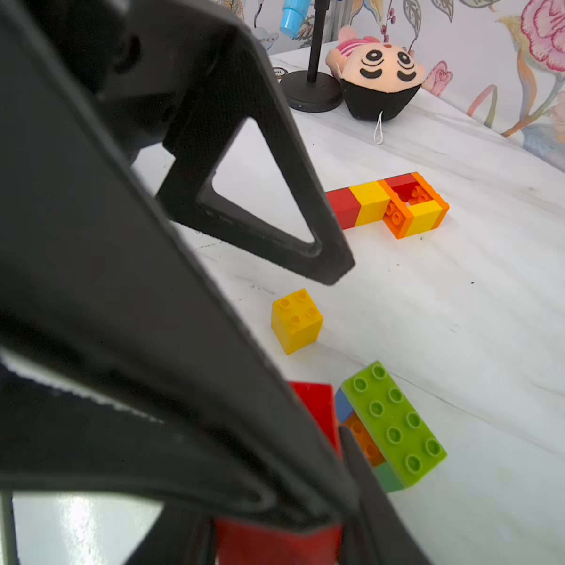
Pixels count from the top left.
Prompt: Moving straight at a fixed speed, which of the green brick at (x=413, y=452) or the yellow brick at (x=372, y=197) would take the camera fewer seconds to touch? Return JSON.
Response: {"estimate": "the green brick"}

Prompt: For the green brick at (x=413, y=452) and the yellow brick at (x=372, y=197) to be equally far from the camera by moving only the yellow brick at (x=372, y=197), should the yellow brick at (x=372, y=197) go away from the camera or toward the camera? Return JSON.
Response: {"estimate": "toward the camera"}

